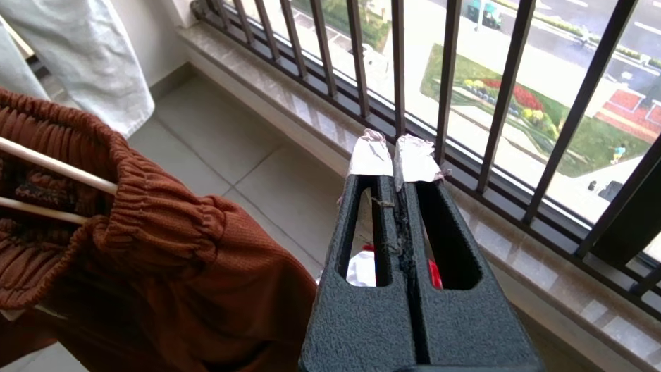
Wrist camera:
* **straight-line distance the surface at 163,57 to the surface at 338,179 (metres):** 0.81
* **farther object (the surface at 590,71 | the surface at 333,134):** surface at 333,134
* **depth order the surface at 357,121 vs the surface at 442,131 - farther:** surface at 357,121
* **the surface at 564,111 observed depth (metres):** 0.81
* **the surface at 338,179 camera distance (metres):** 1.54
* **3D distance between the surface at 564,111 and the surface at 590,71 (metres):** 0.15
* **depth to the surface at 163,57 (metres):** 1.71
